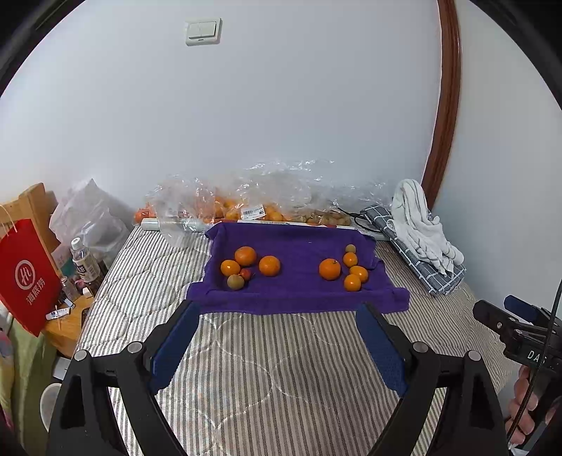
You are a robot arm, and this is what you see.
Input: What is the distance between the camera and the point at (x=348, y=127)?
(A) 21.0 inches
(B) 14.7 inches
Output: (A)
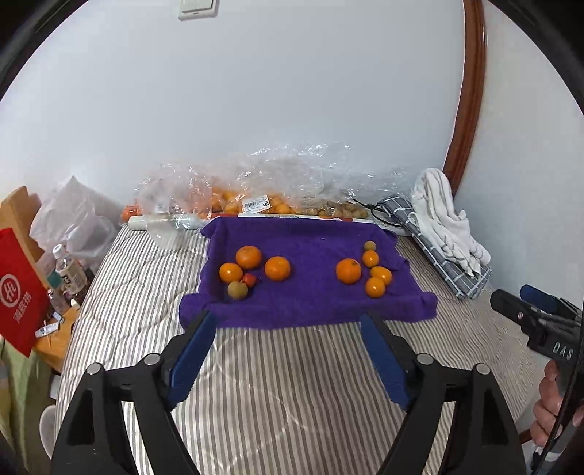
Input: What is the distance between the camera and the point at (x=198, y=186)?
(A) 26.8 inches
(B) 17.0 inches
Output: (B)
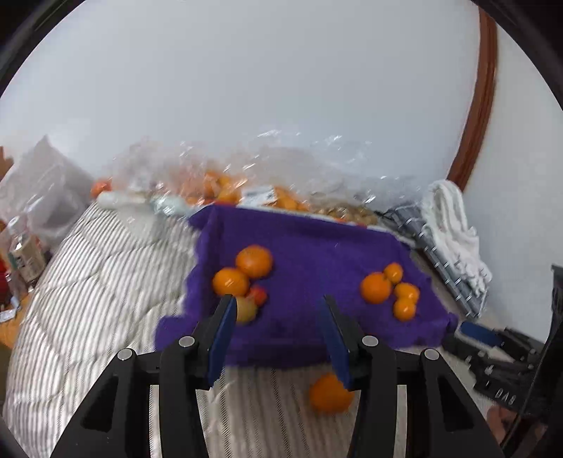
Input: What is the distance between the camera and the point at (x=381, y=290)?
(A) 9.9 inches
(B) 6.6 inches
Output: (A)
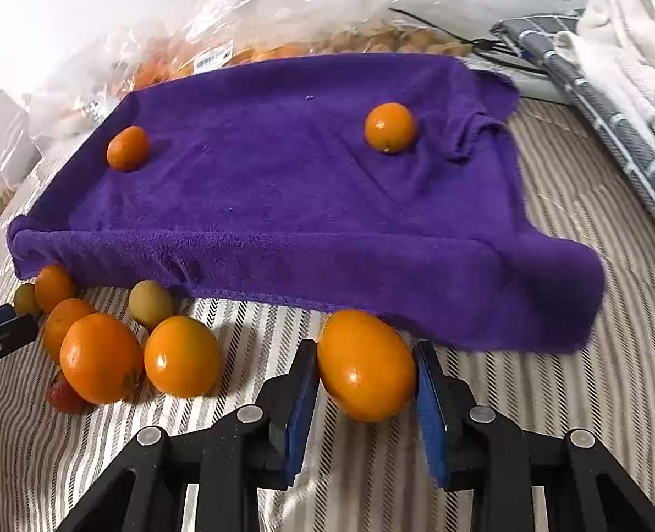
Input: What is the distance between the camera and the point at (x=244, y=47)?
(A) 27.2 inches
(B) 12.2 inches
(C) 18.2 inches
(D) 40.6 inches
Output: (B)
